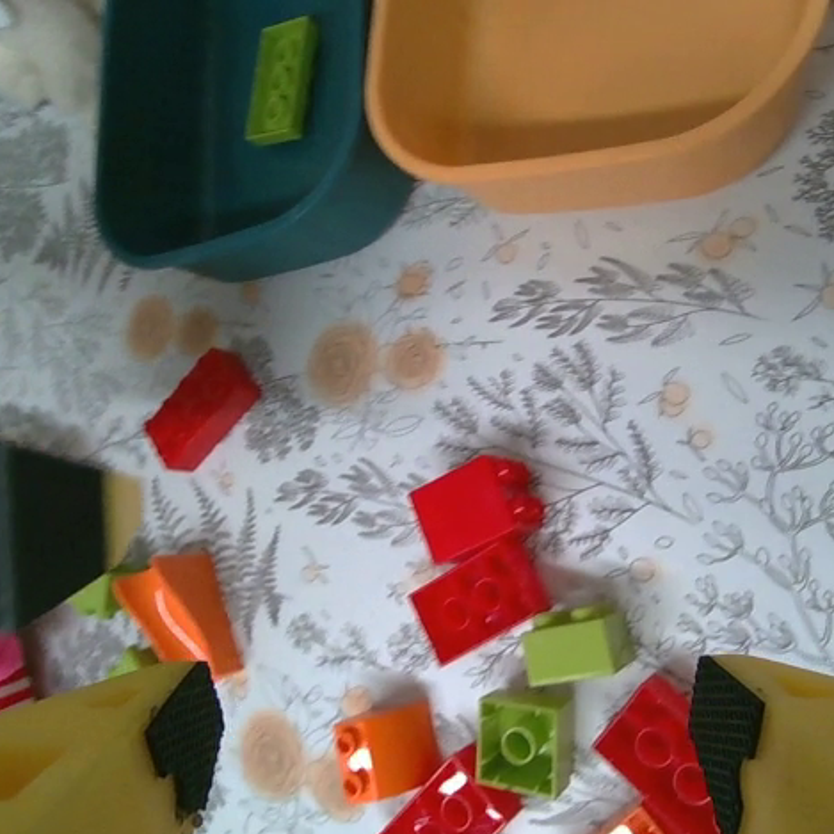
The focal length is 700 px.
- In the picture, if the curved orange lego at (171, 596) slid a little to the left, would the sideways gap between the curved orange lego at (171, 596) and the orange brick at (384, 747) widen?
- Yes
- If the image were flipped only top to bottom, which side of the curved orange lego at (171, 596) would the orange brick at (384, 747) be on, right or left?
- Right
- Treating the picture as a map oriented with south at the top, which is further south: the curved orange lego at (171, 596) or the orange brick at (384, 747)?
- The curved orange lego
